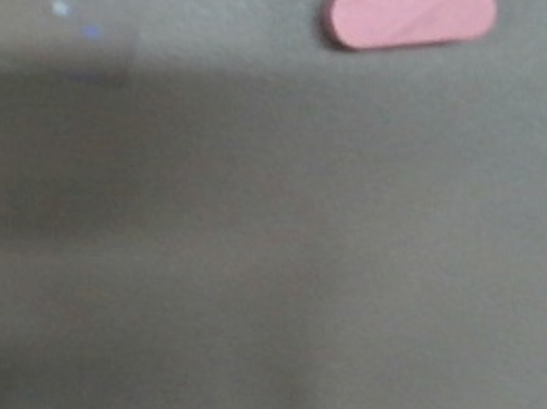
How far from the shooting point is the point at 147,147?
0.450ft

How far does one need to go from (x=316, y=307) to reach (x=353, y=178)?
0.080 ft

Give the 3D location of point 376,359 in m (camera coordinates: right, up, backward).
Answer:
(0.019, -0.029, -0.154)

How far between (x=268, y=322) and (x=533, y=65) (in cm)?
6.3

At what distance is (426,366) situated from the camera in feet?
0.513

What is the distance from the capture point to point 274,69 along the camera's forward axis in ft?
0.454

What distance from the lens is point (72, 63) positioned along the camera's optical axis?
132 mm

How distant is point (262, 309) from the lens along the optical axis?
14.8 centimetres

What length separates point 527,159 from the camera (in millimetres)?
150

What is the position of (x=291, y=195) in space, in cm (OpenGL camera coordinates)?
(0.3, 0.2, -14.4)

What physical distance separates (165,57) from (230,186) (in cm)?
2.5

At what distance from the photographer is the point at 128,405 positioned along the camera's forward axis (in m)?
0.148

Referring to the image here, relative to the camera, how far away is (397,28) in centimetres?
13.3

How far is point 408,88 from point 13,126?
0.067 metres

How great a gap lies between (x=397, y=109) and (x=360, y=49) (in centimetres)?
1.2

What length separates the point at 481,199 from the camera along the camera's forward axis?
0.493 ft

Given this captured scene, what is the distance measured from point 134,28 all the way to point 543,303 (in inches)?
3.53

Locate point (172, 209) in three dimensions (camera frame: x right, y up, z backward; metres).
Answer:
(-0.018, -0.001, -0.140)
